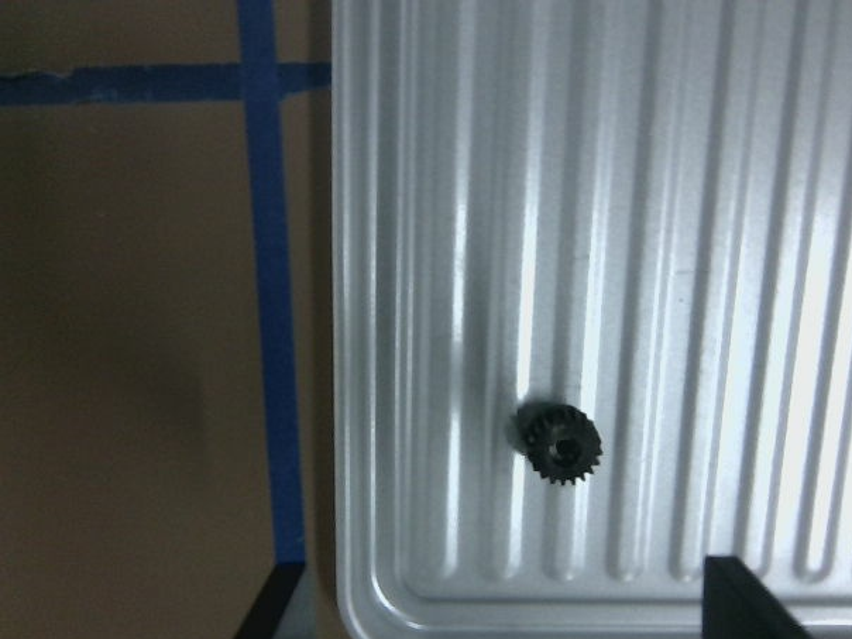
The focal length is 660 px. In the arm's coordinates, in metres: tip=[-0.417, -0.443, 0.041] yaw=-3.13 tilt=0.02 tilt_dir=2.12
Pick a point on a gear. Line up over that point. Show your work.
Gear: at (562, 440)
Spot straight below the gripper: (490, 503)
Offset right in the picture ≈ 0.020 m
Offset up in the picture ≈ 0.022 m
Picture right, in the arm's axes = (cos(yaw), sin(yaw)) = (cos(-3.13), sin(-3.13)) = (-1.000, -0.012)
Picture up, in the arm's axes = (-sin(yaw), cos(yaw)) = (0.012, -1.000)
Move = offset right × picture right + offset up × picture up = 0.020 × (-1.000, -0.012) + 0.022 × (0.012, -1.000) = (-0.020, -0.022) m
New position = tip + move = (-0.417, -0.443) + (-0.020, -0.022) = (-0.437, -0.465) m
Length of the move = √((-0.020)² + (-0.022)²) = 0.030 m
Lined up before the move (within 0.02 m)? 0.030 ≥ 0.02, so no
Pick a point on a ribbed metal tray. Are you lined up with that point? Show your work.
Ribbed metal tray: at (618, 210)
Spot straight below the gripper: (490, 503)
Offset right in the picture ≈ 0.038 m
Offset up in the picture ≈ 0.089 m
Picture right, in the arm's axes = (cos(yaw), sin(yaw)) = (cos(-3.13), sin(-3.13)) = (-1.000, -0.012)
Picture up, in the arm's axes = (-sin(yaw), cos(yaw)) = (0.012, -1.000)
Move = offset right × picture right + offset up × picture up = 0.038 × (-1.000, -0.012) + 0.089 × (0.012, -1.000) = (-0.037, -0.089) m
New position = tip + move = (-0.417, -0.443) + (-0.037, -0.089) = (-0.454, -0.532) m
Length of the move = √((-0.037)² + (-0.089)²) = 0.096 m
Lined up (within 0.02 m)? 0.096 ≥ 0.02, so no
